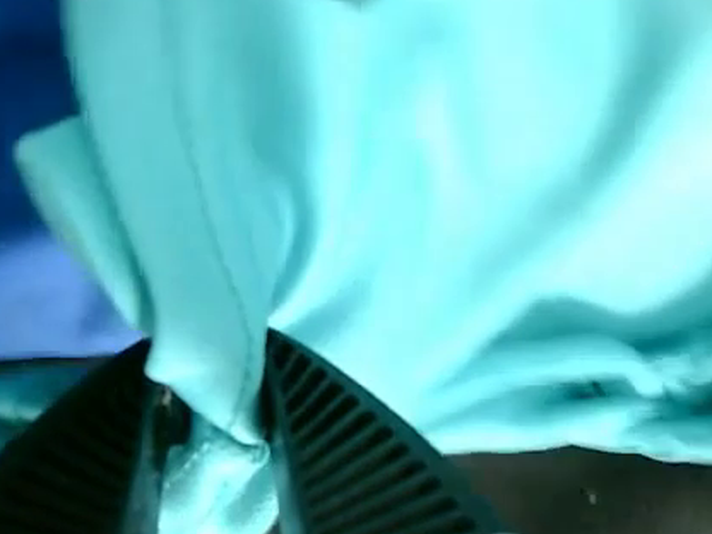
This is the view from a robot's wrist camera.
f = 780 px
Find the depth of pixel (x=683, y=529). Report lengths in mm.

About 253 mm.

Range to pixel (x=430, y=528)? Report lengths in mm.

About 86 mm.

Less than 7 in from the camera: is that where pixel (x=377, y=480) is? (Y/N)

Y.

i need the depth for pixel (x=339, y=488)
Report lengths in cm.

About 9.1 cm.

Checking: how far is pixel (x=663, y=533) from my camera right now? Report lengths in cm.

About 25.4 cm.

